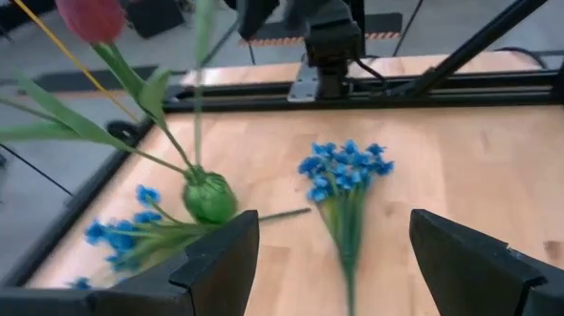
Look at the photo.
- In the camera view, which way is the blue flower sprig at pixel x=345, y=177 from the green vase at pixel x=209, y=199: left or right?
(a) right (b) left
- (a)
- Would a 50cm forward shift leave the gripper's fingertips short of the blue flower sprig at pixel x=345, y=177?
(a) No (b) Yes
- (a)
